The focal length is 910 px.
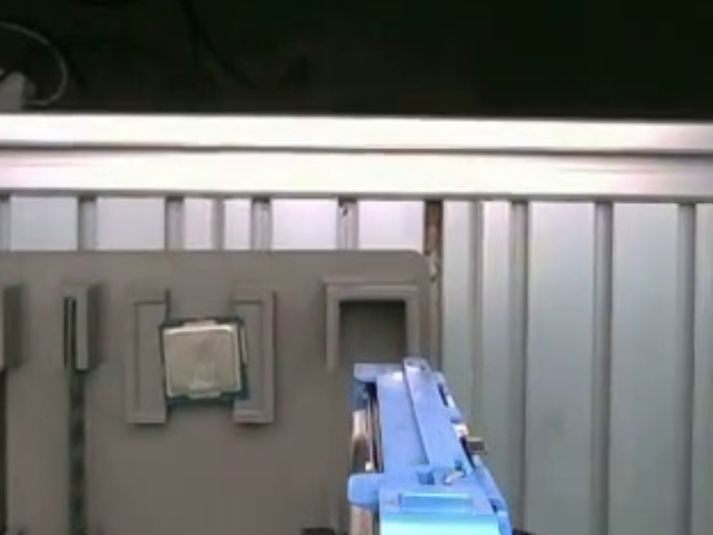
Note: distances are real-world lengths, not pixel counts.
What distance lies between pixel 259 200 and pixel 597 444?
0.196 m

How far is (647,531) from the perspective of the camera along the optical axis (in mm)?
432

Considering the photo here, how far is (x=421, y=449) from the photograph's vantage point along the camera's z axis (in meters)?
0.175

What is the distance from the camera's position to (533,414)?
427 millimetres

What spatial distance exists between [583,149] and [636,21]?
3.038 feet

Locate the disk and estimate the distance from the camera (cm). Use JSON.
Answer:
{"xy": [417, 460], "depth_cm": 17.0}

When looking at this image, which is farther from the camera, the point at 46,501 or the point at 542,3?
the point at 542,3

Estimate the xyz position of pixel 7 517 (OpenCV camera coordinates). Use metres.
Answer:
(-0.157, 0.112, 0.414)

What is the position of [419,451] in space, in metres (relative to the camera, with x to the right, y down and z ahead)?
(0.012, 0.035, 0.174)

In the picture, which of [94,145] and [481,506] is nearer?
[481,506]

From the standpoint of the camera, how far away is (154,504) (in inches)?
16.39

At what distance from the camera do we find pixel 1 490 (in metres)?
0.409

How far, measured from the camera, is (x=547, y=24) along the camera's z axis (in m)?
1.246

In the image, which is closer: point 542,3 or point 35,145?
point 35,145

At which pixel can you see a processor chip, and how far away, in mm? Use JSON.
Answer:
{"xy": [202, 362], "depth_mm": 401}

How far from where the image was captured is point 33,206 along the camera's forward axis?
1.362 ft

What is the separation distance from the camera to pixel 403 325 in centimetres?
41.4

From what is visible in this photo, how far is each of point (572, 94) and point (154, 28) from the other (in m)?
0.589

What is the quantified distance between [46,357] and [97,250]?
0.174 ft
